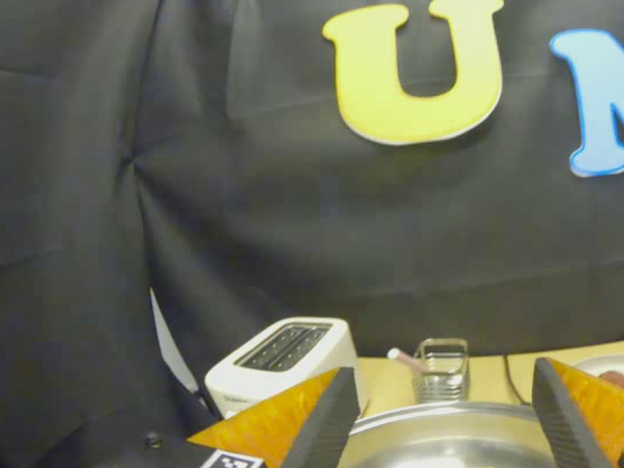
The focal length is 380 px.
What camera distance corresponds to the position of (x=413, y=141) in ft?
2.041

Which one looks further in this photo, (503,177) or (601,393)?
(503,177)

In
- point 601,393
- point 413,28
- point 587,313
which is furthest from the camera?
point 413,28

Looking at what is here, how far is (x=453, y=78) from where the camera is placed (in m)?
0.590

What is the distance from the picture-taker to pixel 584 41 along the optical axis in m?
0.463

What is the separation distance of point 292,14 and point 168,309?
2.776ft

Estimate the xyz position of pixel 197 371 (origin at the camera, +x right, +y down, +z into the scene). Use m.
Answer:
(-0.336, 0.412, 0.912)

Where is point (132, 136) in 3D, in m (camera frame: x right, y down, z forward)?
(-0.480, -0.257, 0.841)

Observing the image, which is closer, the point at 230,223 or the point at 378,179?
the point at 378,179

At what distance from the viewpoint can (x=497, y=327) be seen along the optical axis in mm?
610

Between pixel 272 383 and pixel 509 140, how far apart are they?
0.569 meters

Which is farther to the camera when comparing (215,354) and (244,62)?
(215,354)

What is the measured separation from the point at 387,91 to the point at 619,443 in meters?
0.683

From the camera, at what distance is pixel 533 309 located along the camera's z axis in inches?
22.72

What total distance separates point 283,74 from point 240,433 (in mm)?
756

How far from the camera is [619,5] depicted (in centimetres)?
41.1

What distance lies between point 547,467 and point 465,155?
0.562 metres

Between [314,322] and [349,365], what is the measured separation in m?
0.090

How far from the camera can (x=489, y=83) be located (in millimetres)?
553

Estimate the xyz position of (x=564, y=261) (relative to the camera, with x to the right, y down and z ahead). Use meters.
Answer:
(0.440, 0.065, 0.541)

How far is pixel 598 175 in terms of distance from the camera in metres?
0.495

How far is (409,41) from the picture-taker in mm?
614

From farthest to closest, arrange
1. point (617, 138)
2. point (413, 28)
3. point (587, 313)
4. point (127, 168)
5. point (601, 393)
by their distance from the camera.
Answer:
point (127, 168)
point (413, 28)
point (587, 313)
point (617, 138)
point (601, 393)
